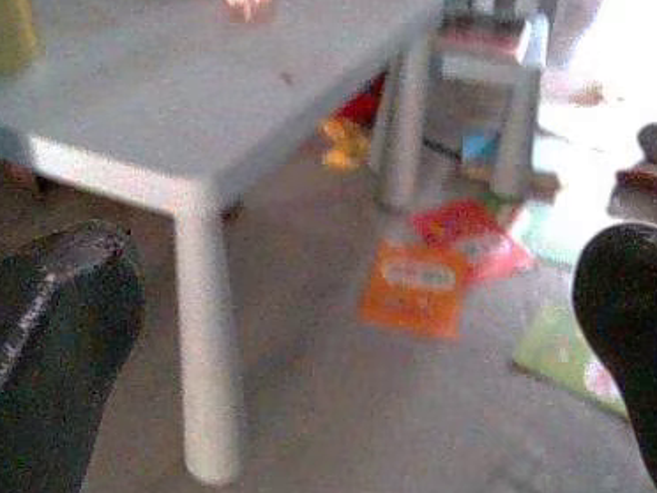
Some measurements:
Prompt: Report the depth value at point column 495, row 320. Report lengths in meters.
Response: About 1.109 meters.

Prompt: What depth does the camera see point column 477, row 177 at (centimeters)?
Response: Close to 138.5 centimeters.

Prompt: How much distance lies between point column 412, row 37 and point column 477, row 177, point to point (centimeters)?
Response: Just about 43.4 centimeters.

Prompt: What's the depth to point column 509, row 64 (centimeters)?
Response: Approximately 122.0 centimeters.

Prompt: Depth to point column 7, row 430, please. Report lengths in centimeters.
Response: Its depth is about 6.5 centimeters.

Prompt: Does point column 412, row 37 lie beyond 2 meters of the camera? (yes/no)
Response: No.

